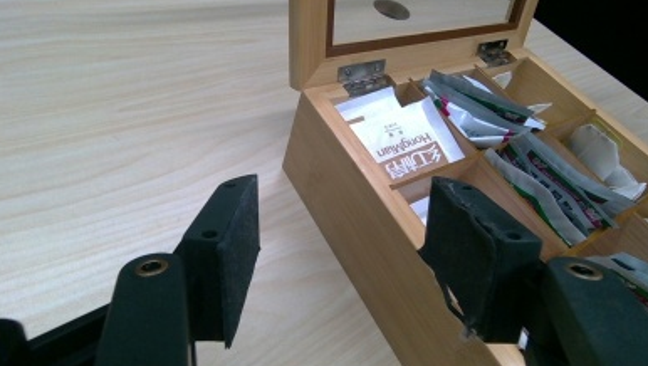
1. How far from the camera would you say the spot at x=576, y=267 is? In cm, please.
6.8 cm
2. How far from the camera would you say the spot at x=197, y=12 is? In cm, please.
36.6 cm
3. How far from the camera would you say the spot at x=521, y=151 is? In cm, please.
22.4 cm
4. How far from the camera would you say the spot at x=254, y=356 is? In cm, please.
19.1 cm
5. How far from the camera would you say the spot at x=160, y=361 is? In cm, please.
4.8 cm
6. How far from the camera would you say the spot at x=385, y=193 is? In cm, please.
18.2 cm
